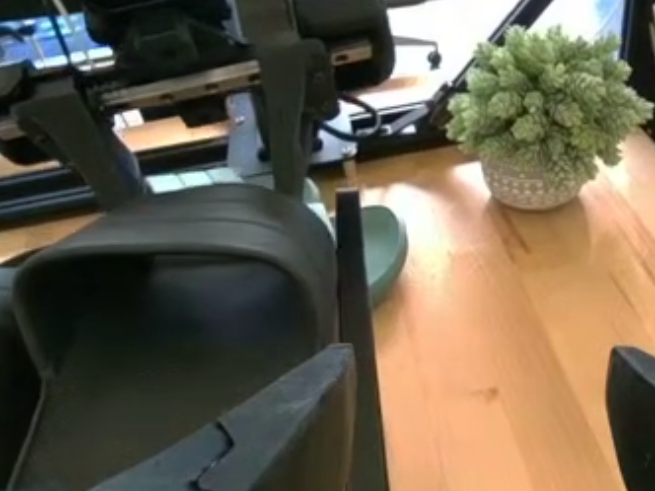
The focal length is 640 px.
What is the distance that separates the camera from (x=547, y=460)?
14.08 inches

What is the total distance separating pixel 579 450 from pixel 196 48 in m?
0.299

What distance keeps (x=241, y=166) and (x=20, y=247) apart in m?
0.214

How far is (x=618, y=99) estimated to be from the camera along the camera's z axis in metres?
0.461

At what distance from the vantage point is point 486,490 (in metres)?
0.352

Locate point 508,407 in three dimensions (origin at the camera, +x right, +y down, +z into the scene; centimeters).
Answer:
(11.5, 10.3, 39.2)

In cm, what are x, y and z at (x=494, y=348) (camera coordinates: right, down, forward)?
(11.6, 7.2, 43.2)

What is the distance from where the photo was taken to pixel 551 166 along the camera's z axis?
0.476 meters

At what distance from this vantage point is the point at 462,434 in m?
0.385

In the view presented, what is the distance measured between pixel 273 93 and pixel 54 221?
1.476 ft

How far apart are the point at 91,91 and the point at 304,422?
0.854 feet

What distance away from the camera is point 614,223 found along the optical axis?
50.7 centimetres

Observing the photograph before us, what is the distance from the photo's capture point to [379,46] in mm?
294

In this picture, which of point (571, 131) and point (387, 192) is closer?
point (571, 131)

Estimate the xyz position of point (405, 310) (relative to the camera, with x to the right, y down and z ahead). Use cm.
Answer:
(6.0, 4.9, 47.7)

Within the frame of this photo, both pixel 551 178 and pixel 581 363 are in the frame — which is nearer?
pixel 581 363

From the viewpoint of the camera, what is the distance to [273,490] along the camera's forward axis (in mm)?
65

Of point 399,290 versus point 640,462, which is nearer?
point 640,462

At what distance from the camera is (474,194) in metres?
0.573

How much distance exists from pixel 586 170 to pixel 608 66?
8.2cm

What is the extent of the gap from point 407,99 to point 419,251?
235 mm

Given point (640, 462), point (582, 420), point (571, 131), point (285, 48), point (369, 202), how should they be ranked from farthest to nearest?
point (369, 202) > point (571, 131) > point (582, 420) > point (285, 48) > point (640, 462)

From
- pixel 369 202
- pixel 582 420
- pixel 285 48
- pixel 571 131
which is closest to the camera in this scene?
pixel 285 48
